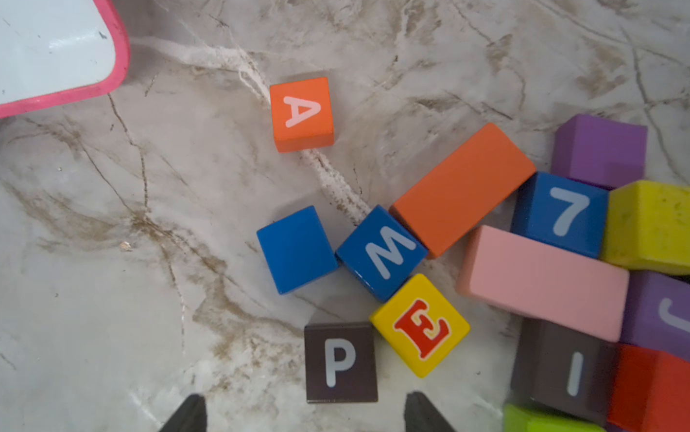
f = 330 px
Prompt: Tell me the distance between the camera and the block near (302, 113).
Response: About 16.0 centimeters.

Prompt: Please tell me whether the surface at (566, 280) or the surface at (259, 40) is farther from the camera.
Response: The more distant is the surface at (259, 40).

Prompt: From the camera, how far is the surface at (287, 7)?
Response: The camera is 19.0 centimeters from the surface at (287, 7).

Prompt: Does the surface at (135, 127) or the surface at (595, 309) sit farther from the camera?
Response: The surface at (135, 127) is deeper.

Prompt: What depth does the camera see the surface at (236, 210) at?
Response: That's 16.3 centimeters.

